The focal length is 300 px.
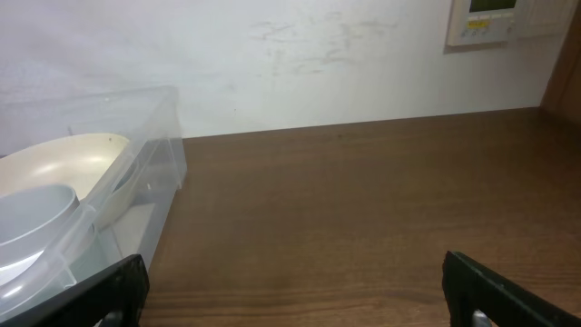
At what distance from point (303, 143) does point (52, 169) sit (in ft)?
1.317

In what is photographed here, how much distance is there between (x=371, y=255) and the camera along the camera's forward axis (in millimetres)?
311

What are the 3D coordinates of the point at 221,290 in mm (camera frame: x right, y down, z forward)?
(-66, 126, 290)

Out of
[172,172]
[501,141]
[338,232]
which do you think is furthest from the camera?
[501,141]

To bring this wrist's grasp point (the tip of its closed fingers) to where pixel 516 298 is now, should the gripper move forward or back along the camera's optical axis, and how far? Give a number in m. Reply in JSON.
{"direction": "back", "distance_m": 0.032}

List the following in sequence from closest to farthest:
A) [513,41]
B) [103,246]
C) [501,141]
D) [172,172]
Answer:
[103,246]
[172,172]
[501,141]
[513,41]

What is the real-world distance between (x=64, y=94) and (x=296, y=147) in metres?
0.467

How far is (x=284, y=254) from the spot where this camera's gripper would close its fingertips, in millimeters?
237

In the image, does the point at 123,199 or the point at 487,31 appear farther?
the point at 487,31

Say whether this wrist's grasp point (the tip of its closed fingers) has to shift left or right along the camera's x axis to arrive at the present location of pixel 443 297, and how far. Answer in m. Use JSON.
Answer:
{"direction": "right", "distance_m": 0.140}

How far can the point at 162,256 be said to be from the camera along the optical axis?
0.335 m

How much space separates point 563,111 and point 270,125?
572mm

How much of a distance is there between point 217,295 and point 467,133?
19.59 inches

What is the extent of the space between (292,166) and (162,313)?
10.95 inches

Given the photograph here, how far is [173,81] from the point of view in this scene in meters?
0.565

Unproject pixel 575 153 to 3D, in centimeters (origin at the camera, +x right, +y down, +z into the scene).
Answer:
(43.7, -1.3, 44.4)

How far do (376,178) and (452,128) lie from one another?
23.5 centimetres

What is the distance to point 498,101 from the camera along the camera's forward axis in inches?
23.52

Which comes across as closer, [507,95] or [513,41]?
[513,41]

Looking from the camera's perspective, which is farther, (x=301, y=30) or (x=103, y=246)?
(x=301, y=30)

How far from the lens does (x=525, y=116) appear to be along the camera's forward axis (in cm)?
56.9

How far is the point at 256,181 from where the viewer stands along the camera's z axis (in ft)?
1.494

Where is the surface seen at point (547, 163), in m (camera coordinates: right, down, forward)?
(0.380, 0.002, 0.427)

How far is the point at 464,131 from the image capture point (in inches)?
21.19

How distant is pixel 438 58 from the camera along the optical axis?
0.552 meters

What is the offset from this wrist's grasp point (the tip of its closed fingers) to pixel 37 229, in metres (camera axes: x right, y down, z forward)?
(-0.162, 0.009, 0.094)

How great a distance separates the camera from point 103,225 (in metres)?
0.222
